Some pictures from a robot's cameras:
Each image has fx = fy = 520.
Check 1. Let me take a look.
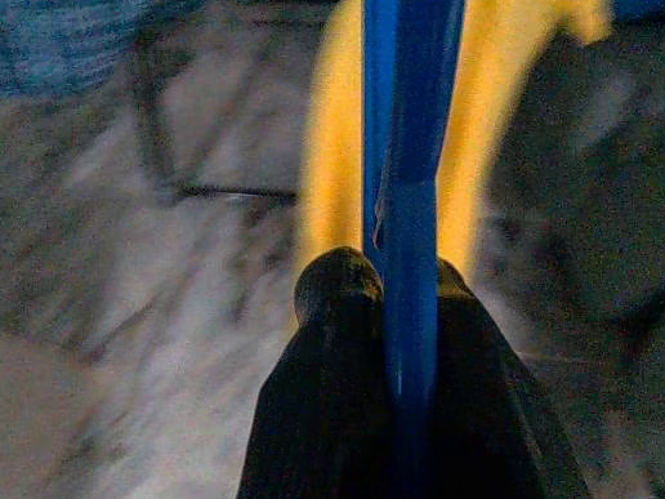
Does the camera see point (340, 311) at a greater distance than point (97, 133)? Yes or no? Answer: no
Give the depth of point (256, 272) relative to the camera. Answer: Its depth is about 35.5 inches.
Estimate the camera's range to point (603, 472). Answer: The camera is 28.6 inches from point (603, 472).
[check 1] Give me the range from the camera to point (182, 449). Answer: It's 28.8 inches away.
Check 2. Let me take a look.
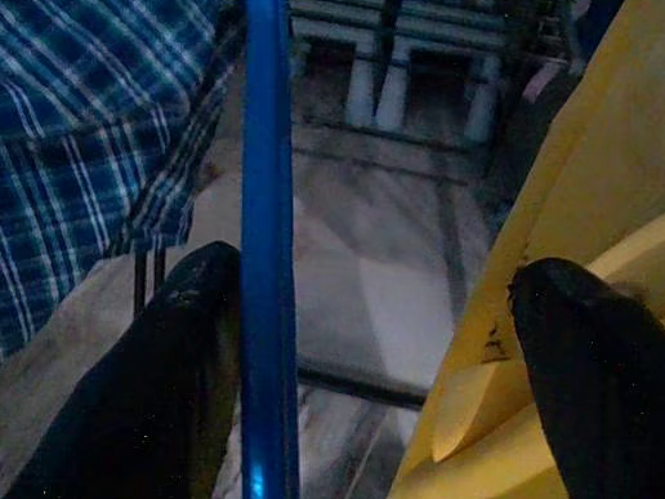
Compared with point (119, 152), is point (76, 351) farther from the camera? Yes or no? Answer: yes
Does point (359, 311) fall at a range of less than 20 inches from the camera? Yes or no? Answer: no
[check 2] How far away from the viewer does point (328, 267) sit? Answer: Around 37.2 inches.
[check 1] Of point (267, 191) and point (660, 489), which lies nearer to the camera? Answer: That would be point (660, 489).
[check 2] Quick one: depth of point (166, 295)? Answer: Looks like 3.3 inches.
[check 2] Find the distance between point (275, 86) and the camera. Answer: 4.2 inches from the camera.
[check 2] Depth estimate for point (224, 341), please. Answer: 3.3 inches or so.
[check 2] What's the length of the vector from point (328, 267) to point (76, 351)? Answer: I get 17.0 inches.
